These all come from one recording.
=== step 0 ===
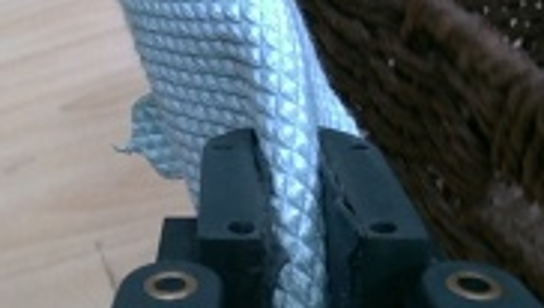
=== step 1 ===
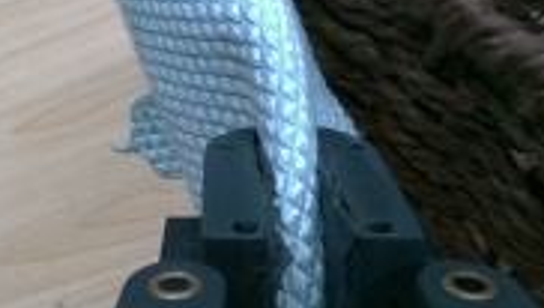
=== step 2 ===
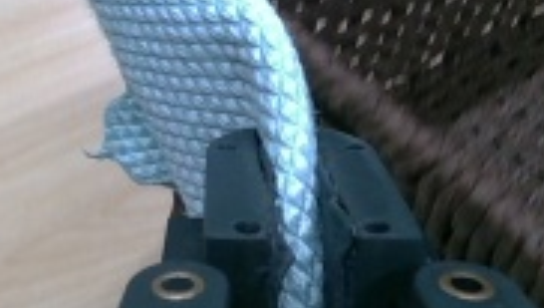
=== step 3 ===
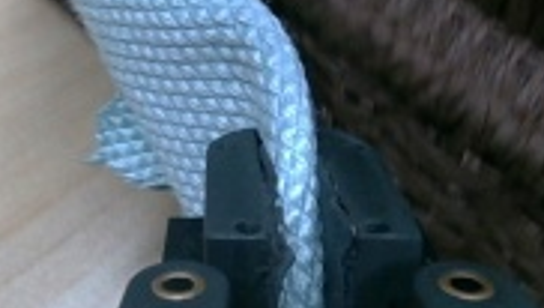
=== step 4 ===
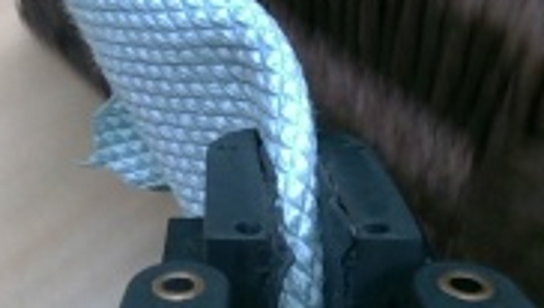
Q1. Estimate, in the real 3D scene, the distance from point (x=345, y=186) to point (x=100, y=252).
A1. 124 mm.

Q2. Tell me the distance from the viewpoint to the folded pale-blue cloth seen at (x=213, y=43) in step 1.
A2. 106 mm.

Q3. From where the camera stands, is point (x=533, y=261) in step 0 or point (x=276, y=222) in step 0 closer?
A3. Point (x=276, y=222) in step 0.

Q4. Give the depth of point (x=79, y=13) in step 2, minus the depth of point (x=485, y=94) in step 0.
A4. 183 mm.

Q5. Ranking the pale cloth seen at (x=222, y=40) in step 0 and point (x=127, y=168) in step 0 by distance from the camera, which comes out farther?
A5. Point (x=127, y=168) in step 0.

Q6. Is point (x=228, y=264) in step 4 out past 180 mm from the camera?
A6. Nope.

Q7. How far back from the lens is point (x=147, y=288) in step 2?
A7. 71 mm.

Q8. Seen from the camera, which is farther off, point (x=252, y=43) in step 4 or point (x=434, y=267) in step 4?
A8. Point (x=252, y=43) in step 4.

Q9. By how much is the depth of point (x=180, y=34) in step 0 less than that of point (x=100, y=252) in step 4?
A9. 80 mm.

